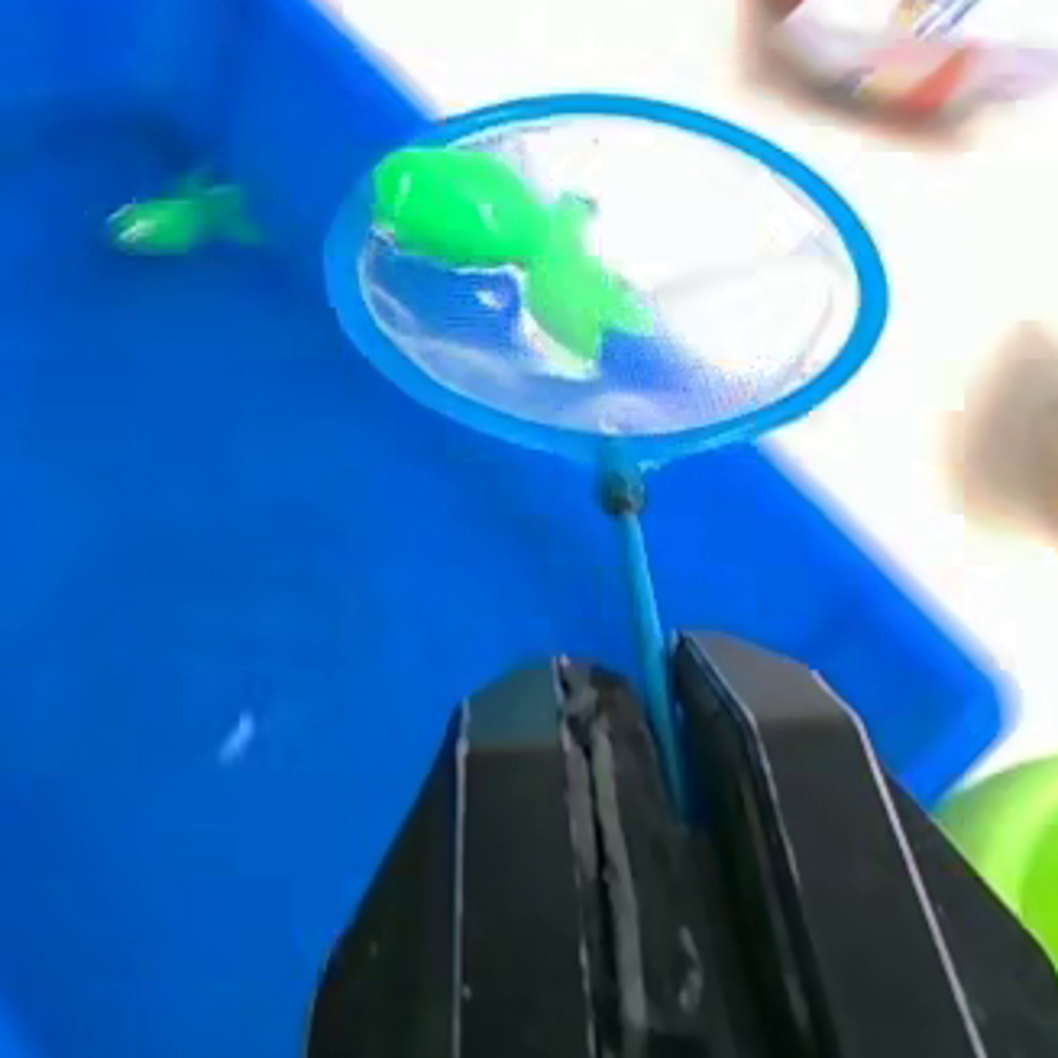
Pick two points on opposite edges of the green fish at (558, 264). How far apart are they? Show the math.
True size ~ 4.7 cm
Opposite edges: (385, 159), (653, 322)
Size in the image = sqrt((653 - 385)**2 + (322 - 159)**2) = 314 px
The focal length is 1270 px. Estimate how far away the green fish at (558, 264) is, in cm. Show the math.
Depth = focal length * true size / size in the image = 1270 * 4.7 / 314 = 19.0 cm
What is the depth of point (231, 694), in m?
0.256
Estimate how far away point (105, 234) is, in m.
0.306
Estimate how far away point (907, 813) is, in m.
0.068
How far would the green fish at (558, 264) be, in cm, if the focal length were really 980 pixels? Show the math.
Depth = focal length * true size / size in the image = 980 * 4.7 / 314 = 14.7 cm
